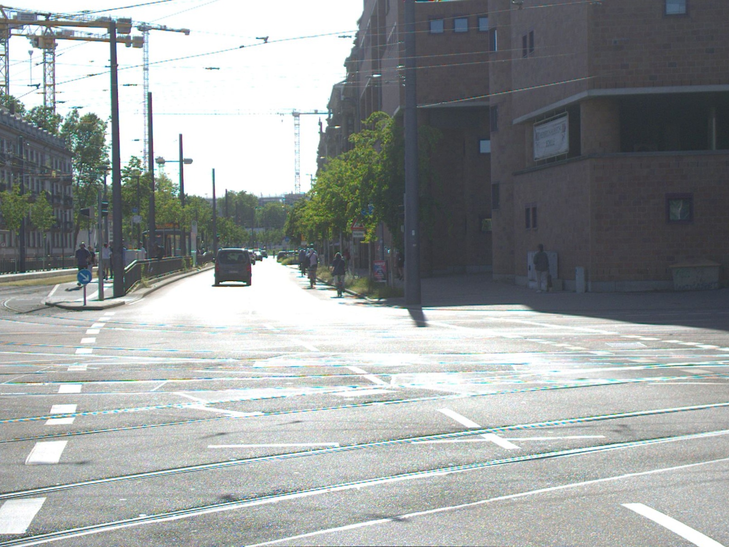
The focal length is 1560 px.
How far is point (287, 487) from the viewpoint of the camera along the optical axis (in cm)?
1067

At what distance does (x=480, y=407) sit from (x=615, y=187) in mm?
36531

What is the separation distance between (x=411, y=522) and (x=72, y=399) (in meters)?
8.79

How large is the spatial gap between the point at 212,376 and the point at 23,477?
334 inches

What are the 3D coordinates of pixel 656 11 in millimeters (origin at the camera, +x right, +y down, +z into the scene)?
(9427, -8420, 50347)

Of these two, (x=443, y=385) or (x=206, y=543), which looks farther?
(x=443, y=385)

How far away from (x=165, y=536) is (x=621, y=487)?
3072mm

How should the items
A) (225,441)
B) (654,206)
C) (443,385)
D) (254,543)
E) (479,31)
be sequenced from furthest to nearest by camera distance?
(479,31) → (654,206) → (443,385) → (225,441) → (254,543)

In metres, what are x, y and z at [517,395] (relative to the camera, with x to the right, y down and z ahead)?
(1.59, 1.26, 16.25)

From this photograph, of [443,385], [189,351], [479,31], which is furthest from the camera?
[479,31]

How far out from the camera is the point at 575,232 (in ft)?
181

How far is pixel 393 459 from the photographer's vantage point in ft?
38.5

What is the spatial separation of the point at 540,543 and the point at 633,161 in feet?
143

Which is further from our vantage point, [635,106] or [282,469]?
[635,106]

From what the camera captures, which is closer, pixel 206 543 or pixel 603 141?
pixel 206 543

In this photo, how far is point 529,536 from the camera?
8187mm

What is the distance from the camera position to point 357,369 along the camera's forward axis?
20.0m

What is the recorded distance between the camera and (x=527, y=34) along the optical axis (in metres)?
62.4

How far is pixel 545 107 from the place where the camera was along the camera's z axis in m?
59.5

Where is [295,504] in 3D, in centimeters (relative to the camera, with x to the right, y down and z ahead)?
(-44, 146, 992)

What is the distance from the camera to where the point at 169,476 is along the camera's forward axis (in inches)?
441

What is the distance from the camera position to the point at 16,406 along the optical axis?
1640cm

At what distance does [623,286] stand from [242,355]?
29.6 metres
